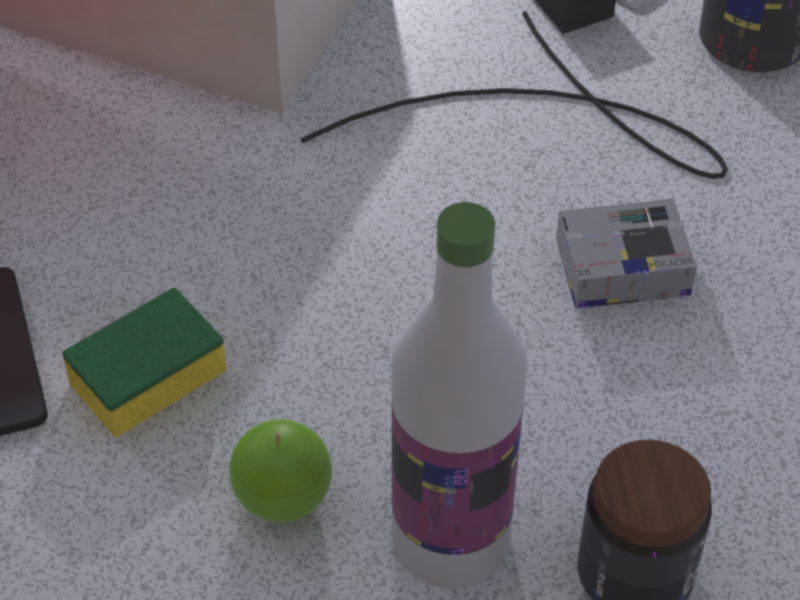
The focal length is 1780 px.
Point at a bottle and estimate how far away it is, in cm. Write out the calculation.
Location: (457, 414)
Endpoints: (392, 395), (524, 395)
Size in pixels = 524 - 392 = 132 px
Physical size ≈ 7.4 cm
Depth = focal length × physical size / size in pixels = 1780 × 7.4 / 132 = 99.8 cm
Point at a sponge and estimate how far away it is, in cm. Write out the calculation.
Location: (145, 361)
Endpoints: (82, 398), (207, 322)
Size in pixels = √((207 - 82)² + (398 - 322)²) = 146 px
Physical size ≈ 9.8 cm
Depth = focal length × physical size / size in pixels = 1780 × 9.8 / 146 = 119.5 cm
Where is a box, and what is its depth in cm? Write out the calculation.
Location: (625, 253)
Endpoints: (562, 260), (689, 246)
Size in pixels = √((689 - 562)² + (260 - 246)²) = 128 px
Physical size ≈ 8.9 cm
Depth = focal length × physical size / size in pixels = 1780 × 8.9 / 128 = 123.8 cm
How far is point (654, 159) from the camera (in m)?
1.350
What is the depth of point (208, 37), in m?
1.350
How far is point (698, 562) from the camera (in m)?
1.076
